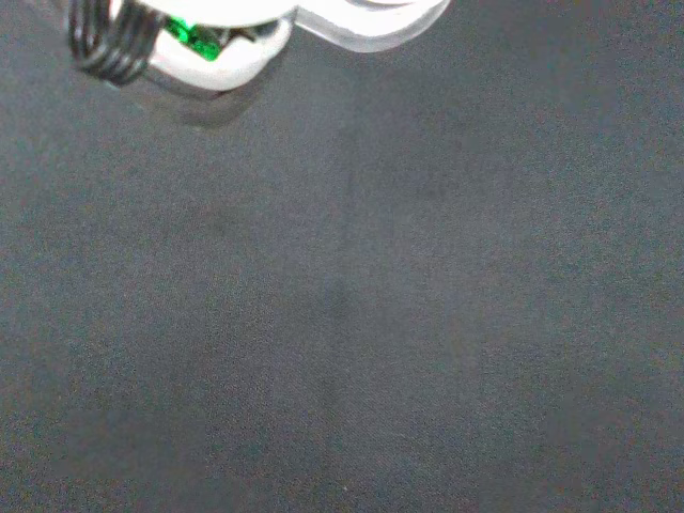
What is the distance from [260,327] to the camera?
0.220m

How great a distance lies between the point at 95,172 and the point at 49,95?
0.130ft

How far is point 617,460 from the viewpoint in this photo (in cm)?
22.2

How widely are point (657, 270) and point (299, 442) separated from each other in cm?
15.9

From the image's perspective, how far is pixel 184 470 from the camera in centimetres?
19.6

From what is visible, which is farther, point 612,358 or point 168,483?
point 612,358

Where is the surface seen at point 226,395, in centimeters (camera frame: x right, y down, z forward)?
(-3.8, 4.4, 20.8)

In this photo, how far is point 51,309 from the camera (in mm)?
210

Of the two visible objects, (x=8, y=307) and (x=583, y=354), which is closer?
(x=8, y=307)

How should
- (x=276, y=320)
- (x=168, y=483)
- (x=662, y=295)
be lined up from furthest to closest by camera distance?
(x=662, y=295) > (x=276, y=320) > (x=168, y=483)

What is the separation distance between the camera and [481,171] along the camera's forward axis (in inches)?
10.59

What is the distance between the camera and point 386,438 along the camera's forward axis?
0.694ft

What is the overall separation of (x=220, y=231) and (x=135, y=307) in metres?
0.040

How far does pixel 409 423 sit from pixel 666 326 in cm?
11.0

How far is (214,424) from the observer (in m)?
0.203

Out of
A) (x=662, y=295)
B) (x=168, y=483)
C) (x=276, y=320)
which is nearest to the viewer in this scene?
(x=168, y=483)

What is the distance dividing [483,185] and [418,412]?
3.92 inches

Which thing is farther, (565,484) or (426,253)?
(426,253)

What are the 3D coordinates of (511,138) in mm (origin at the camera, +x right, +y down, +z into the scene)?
(71, -51, 281)

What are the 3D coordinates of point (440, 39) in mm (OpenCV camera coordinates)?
(44, -101, 302)

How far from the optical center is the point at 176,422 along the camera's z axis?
0.202 m

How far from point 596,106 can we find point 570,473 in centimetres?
16.8

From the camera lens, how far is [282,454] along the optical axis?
8.00 inches
